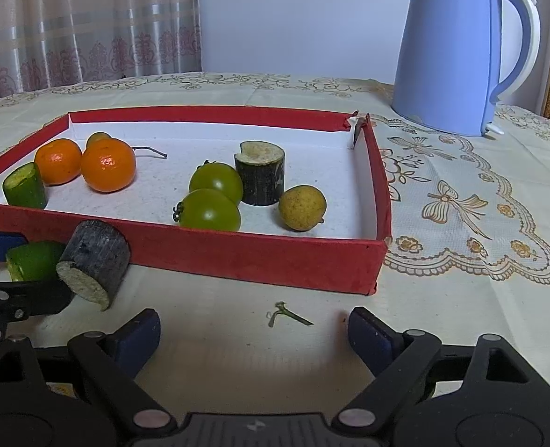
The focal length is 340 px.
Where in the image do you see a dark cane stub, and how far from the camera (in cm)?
[259, 174], 23.2 cm

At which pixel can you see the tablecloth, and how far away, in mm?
(492, 258), 207 mm

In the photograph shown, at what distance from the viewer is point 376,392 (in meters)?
0.06

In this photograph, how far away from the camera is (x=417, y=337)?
90 mm

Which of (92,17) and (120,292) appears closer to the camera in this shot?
(120,292)

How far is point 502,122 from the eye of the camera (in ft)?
1.61

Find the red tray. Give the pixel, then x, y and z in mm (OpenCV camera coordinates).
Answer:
(258,255), at (-8, 16, 169)

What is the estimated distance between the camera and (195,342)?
0.501 ft

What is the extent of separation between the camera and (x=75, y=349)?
7.4cm

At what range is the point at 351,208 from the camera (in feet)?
0.81

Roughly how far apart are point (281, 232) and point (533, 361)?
0.17 metres

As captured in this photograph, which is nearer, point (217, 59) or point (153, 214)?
point (153, 214)

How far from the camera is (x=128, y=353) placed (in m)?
0.10

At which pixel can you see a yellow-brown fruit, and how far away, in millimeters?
(301, 207), 210 millimeters

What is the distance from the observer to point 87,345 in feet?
0.25

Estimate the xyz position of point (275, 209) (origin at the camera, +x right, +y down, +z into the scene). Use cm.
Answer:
(0.0, -1.0, 24.4)

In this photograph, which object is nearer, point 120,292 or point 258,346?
point 258,346

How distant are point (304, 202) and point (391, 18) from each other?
0.99 m

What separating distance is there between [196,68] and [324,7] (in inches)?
23.76

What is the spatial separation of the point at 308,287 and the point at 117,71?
1164mm

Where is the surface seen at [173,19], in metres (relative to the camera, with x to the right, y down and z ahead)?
(-0.390, -0.811, 1.170)
